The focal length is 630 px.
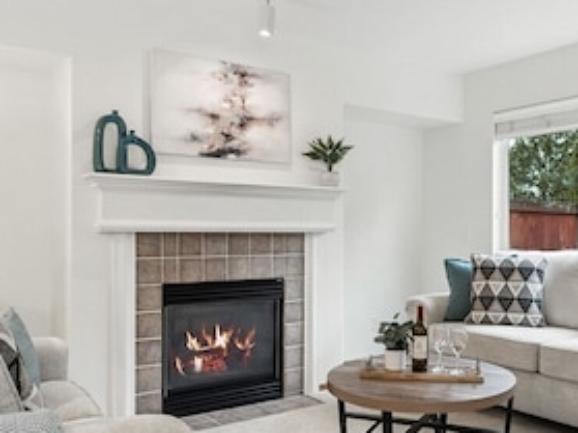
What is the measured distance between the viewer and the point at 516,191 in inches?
189

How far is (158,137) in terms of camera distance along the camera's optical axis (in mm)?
3902

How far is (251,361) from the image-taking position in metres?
4.19

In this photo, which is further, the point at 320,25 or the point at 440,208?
the point at 440,208

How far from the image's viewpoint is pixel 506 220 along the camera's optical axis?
483 centimetres

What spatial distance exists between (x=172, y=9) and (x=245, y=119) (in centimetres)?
76

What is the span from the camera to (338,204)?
174 inches

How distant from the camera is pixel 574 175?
4.39 metres

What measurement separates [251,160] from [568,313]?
7.33ft

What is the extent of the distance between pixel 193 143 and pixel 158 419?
269 cm

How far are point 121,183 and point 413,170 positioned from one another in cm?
265

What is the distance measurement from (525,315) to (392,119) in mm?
2034

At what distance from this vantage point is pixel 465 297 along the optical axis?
391cm

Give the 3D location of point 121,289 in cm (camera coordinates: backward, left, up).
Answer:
(-374, 91, -41)

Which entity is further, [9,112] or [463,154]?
[463,154]

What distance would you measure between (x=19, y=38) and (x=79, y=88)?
0.36 meters

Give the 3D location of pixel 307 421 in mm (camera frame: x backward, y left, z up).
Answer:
(-3642, -124, -1192)

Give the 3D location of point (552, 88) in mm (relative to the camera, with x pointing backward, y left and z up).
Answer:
(-4345, -1924, 944)

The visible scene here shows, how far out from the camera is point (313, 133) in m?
4.41

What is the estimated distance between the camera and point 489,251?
15.7 ft
